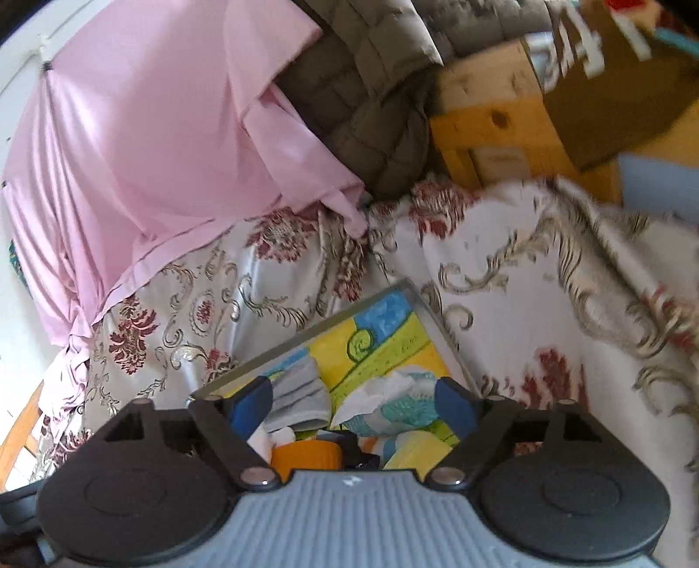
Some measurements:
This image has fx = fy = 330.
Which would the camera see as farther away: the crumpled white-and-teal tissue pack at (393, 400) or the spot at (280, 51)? The spot at (280, 51)
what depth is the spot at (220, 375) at ~418 millimetres
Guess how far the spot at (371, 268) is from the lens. ~493 millimetres
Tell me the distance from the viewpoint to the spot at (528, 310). ~228 millimetres
